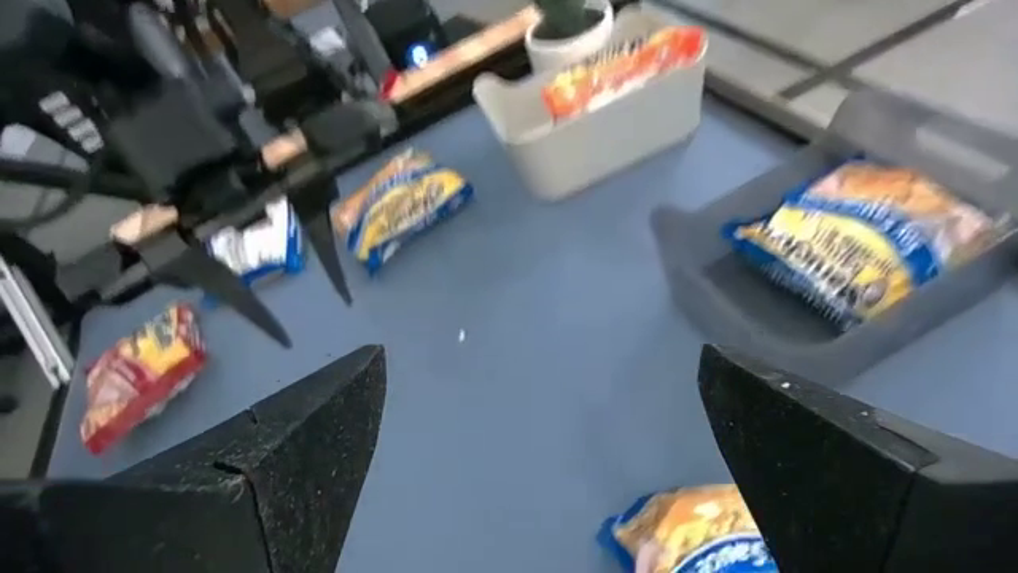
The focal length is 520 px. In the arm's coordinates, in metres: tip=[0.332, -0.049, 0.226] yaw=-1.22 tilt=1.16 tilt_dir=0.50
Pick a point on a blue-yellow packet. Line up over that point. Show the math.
Blue-yellow packet: at (708, 532)
Spot straight below the gripper: below the picture
Gap right in the picture ≈ 0.028 m
Gap up in the picture ≈ 0.026 m
Picture right, in the arm's axes = (cos(yaw), sin(yaw)) = (cos(-1.22), sin(-1.22)) = (0.344, -0.939)
Picture up, in the arm's axes = (-sin(yaw), cos(yaw)) = (0.939, 0.344)
Move = gap right · picture right + gap up · picture up = 0.028 · (0.344, -0.939) + 0.026 · (0.939, 0.344) = (0.034, -0.017) m
New position = tip + move = (0.332, -0.049) + (0.034, -0.017) = (0.366, -0.066) m
Length of the move = √(0.034² + (-0.017)²) = 0.038 m
Lined up before the move (within 0.02 m)? 0.038 ≥ 0.02, so no
